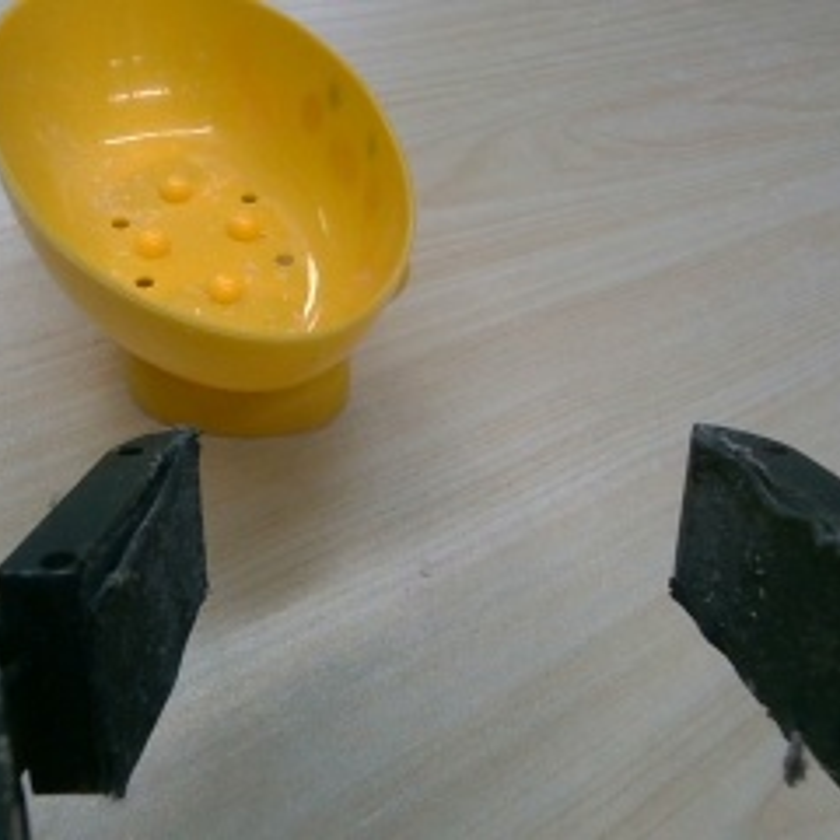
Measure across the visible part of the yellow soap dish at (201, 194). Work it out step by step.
True size: about 6.9 cm
Opposite edges: (19, 218), (414, 218)
Size in the image = 414 - 19 = 395 px
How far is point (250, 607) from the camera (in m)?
0.147
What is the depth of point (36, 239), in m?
0.128
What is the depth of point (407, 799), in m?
0.130
